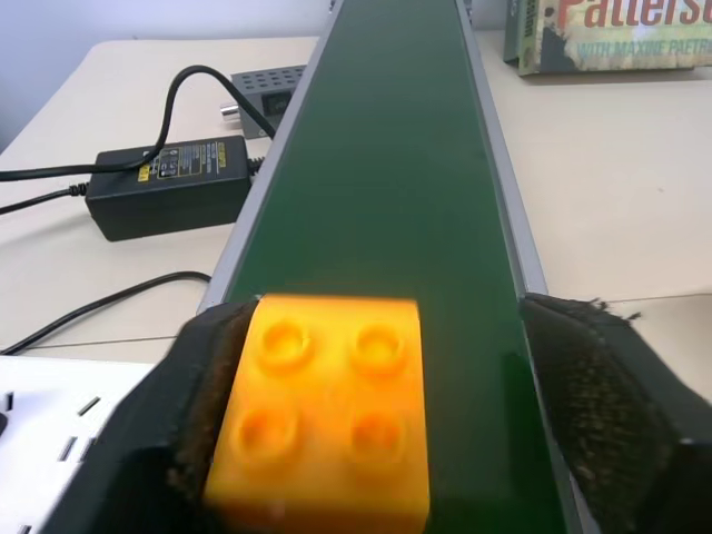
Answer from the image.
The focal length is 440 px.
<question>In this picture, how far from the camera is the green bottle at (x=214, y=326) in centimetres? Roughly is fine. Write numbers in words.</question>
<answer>Not in view.</answer>
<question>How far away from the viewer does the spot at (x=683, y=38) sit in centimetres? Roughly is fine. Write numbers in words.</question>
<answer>Thirty-six centimetres.</answer>
